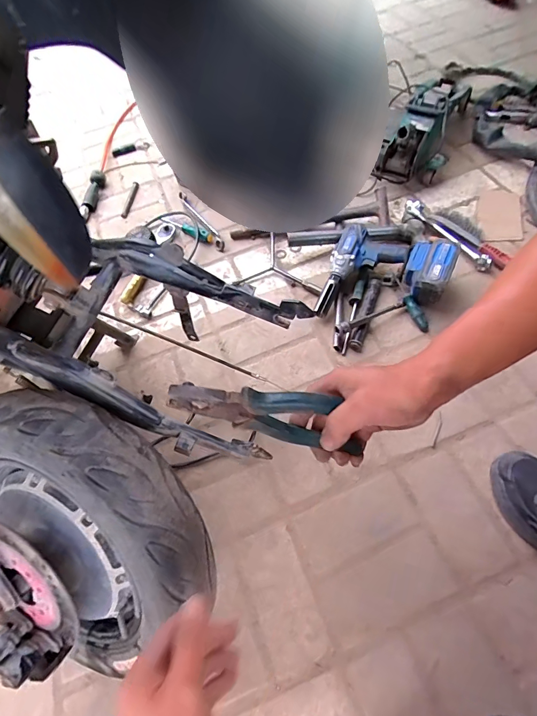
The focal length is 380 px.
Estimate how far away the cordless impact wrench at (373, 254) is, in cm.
81.4
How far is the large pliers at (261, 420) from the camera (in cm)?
34.1
